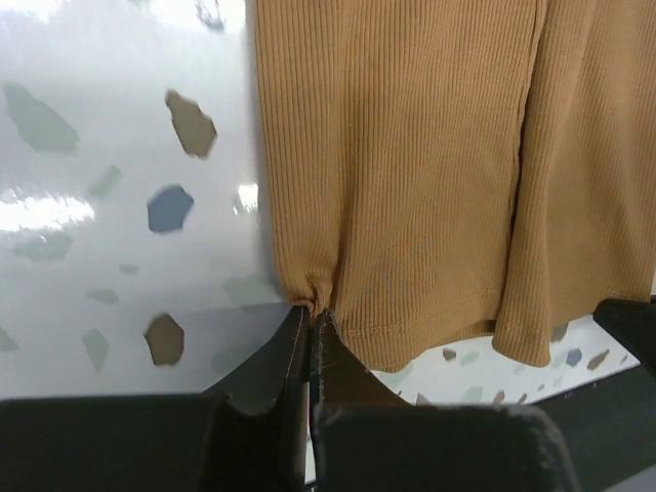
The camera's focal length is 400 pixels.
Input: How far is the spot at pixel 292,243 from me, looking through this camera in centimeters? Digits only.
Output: 13
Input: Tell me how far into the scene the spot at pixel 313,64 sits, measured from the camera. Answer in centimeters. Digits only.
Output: 12
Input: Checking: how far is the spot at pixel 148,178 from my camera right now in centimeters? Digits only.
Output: 12
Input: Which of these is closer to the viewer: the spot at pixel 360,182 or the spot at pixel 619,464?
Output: spot at pixel 360,182
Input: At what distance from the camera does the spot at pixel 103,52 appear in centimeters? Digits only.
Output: 10
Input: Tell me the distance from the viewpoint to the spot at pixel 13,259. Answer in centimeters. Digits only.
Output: 11
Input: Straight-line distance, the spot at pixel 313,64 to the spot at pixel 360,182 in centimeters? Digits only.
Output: 4
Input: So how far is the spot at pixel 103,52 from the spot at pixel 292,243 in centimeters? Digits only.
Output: 7
